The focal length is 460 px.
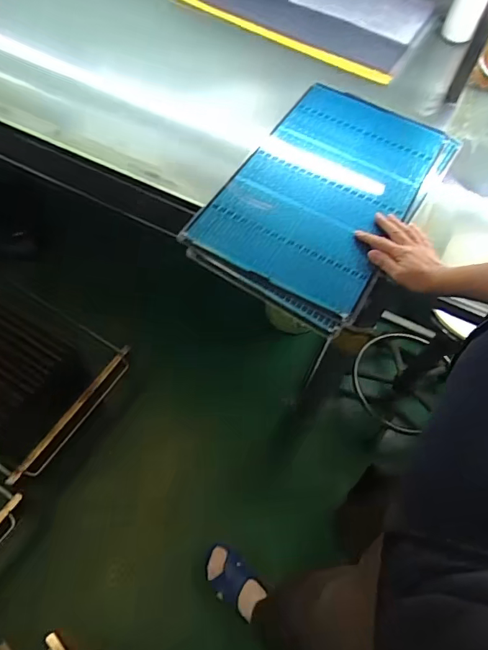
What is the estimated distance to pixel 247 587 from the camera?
1123 mm

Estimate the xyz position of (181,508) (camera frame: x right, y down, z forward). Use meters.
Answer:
(-0.187, 0.552, 1.386)

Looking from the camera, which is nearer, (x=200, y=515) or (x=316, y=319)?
(x=316, y=319)

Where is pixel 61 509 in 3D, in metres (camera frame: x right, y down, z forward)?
(-0.510, 0.515, 1.289)

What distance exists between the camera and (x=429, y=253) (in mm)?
720

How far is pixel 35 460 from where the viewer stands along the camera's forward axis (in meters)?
1.07

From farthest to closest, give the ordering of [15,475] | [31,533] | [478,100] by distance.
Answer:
[31,533] → [15,475] → [478,100]

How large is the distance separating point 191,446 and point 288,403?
0.32 metres

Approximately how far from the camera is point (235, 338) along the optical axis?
1247mm

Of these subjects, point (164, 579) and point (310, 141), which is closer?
point (310, 141)

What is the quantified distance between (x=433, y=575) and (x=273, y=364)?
1099mm

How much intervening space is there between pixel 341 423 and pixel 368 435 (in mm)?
88

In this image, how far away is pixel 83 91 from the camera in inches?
53.60

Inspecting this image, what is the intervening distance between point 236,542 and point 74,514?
0.48m

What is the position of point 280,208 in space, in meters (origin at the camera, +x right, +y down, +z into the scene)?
(0.059, -0.191, 0.754)

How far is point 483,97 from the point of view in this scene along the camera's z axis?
37.16 inches

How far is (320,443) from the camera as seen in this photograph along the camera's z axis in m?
1.41

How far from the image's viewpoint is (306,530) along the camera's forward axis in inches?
55.42

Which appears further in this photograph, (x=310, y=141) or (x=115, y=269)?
(x=115, y=269)

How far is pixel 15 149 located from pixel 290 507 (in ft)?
3.93

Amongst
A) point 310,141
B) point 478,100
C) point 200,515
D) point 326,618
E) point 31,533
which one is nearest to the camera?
point 326,618

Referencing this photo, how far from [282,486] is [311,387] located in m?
0.32

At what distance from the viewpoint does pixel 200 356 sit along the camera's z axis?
1268mm
